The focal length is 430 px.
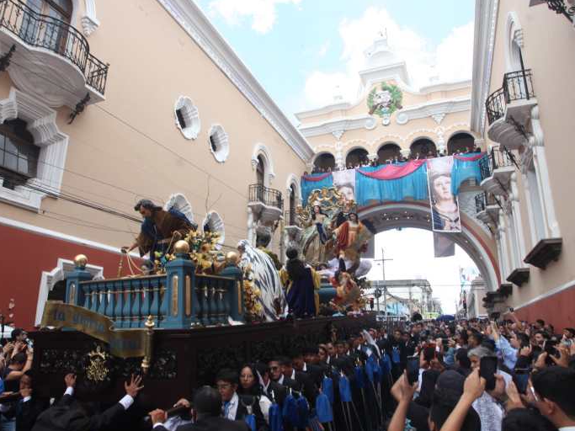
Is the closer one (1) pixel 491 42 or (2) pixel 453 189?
(1) pixel 491 42

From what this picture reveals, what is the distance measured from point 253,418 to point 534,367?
7.39 feet

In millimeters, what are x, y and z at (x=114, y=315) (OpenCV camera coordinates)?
(-1669, 961, 4093)

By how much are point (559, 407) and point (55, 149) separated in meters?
9.93

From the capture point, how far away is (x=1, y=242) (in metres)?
7.76

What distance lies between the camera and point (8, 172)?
8.44 meters

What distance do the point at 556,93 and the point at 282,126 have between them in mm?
14973

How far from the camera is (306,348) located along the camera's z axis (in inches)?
209

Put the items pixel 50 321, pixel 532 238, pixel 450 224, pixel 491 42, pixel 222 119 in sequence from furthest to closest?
pixel 450 224, pixel 222 119, pixel 491 42, pixel 532 238, pixel 50 321

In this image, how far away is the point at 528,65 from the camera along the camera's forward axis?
32.7 ft

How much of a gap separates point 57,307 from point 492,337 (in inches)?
223

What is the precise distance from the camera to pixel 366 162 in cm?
2447

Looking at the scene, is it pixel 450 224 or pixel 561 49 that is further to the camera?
pixel 450 224

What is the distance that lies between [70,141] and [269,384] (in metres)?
8.19

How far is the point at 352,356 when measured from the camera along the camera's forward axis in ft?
19.2

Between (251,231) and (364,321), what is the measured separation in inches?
357

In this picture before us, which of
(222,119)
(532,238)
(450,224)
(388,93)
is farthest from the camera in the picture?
(388,93)

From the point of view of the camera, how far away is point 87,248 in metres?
9.65

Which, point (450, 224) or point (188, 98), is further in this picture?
point (450, 224)

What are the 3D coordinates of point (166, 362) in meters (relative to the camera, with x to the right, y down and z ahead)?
(-0.97, 1.17, 3.41)

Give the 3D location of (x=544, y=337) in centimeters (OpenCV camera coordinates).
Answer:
(320, 152, 561)

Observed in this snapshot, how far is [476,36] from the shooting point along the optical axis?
52.2 ft

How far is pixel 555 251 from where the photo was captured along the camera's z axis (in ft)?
27.8
